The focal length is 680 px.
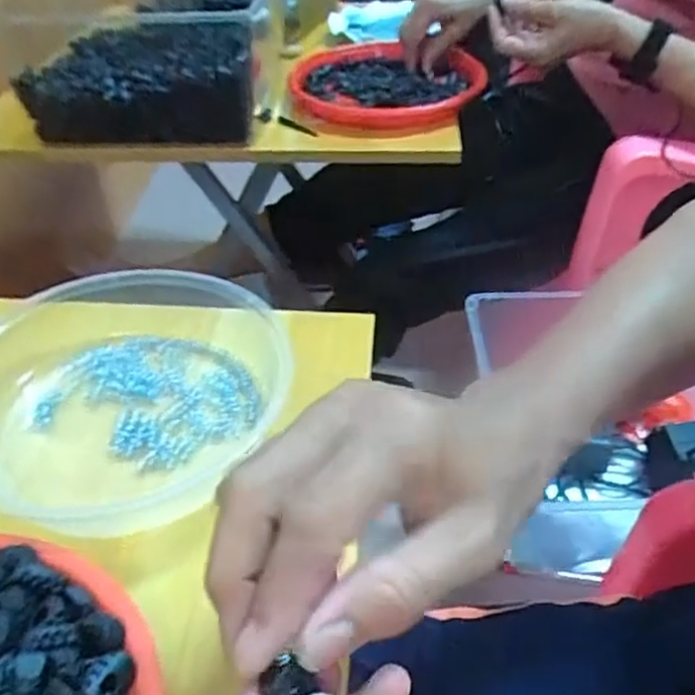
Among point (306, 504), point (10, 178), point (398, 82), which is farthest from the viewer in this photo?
point (10, 178)

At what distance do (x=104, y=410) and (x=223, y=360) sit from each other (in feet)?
0.254

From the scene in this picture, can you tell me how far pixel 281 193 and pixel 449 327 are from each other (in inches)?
18.38

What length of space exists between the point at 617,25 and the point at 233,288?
52.2 cm

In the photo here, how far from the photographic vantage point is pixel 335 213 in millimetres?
1253

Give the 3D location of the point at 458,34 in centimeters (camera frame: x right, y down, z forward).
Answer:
(14.1, -39.8, 86.1)

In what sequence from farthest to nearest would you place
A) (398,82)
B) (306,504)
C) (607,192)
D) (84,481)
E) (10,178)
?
(10,178) > (398,82) > (607,192) > (84,481) > (306,504)

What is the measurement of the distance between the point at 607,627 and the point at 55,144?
74.0 centimetres

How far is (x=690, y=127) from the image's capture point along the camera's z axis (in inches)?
27.91

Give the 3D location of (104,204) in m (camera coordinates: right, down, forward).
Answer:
(-0.457, -0.268, 1.271)

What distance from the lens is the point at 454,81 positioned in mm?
834

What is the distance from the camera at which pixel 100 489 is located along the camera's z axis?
0.366m

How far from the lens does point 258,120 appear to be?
815 millimetres

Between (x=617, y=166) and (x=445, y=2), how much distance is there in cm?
32.3

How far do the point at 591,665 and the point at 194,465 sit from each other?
0.256m

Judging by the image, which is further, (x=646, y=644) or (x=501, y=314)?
(x=501, y=314)

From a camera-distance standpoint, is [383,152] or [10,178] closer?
[383,152]

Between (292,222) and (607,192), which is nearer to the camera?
(607,192)

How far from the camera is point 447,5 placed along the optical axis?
0.856 m

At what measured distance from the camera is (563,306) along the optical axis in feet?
2.526

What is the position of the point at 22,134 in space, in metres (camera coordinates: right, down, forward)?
(-0.371, -0.243, 0.773)

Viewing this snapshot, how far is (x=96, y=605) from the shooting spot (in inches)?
11.03

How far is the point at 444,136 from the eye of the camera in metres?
0.746
